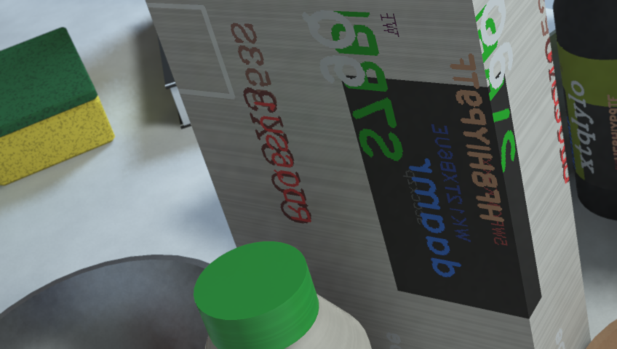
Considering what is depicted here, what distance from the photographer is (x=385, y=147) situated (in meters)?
0.272

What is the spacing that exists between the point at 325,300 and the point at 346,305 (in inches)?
1.82

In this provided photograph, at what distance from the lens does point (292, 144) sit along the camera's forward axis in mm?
291

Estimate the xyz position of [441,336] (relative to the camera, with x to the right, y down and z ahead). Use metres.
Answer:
(0.040, 0.048, 0.308)

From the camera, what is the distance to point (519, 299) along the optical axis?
280 millimetres

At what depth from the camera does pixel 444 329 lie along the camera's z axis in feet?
1.000

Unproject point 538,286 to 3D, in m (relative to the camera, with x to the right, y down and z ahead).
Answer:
(0.063, 0.031, 0.285)

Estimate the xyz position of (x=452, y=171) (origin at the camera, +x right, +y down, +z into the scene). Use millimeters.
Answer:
(37, -1, 265)

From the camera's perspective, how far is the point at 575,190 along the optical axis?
424 mm

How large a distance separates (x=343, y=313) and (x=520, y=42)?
0.283ft

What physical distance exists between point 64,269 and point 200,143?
0.599 feet

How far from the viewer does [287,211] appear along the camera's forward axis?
0.311m

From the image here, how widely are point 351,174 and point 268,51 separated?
4.1 cm

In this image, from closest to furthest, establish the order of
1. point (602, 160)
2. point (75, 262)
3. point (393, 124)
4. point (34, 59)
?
point (393, 124) → point (602, 160) → point (75, 262) → point (34, 59)

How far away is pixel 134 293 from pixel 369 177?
5.77 inches

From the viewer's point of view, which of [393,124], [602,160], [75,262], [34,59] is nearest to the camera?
[393,124]

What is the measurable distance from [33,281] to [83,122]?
4.27 inches

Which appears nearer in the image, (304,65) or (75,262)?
(304,65)

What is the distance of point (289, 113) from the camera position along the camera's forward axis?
0.933 ft

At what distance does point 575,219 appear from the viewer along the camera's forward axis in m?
0.409

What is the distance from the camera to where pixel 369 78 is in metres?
0.261

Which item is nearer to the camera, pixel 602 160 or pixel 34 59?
pixel 602 160
